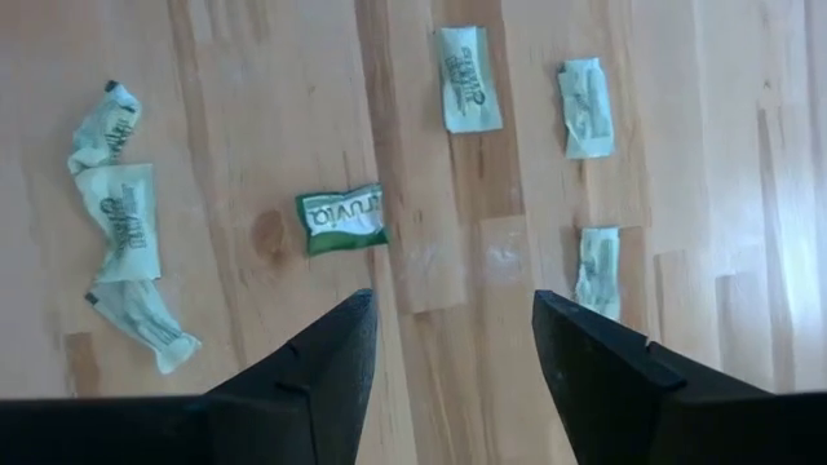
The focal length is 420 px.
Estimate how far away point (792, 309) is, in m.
0.299
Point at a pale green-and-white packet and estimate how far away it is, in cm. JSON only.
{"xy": [584, 89], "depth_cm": 25.8}
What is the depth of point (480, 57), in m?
0.248
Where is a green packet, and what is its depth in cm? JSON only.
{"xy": [340, 215], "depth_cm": 23.5}
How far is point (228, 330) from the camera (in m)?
0.232
